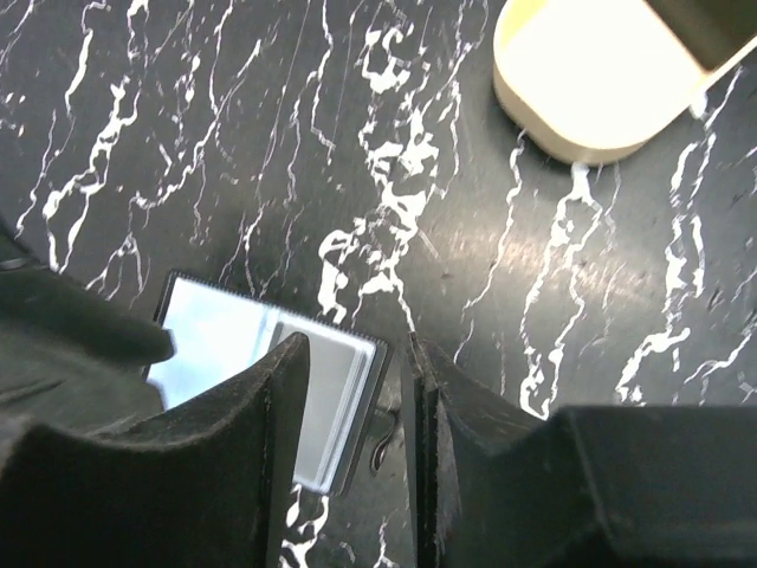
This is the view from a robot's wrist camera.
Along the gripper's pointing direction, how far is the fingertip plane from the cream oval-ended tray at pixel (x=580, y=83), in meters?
approx. 0.177 meters
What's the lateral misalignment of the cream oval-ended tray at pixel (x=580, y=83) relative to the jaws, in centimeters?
right: 12.8 centimeters
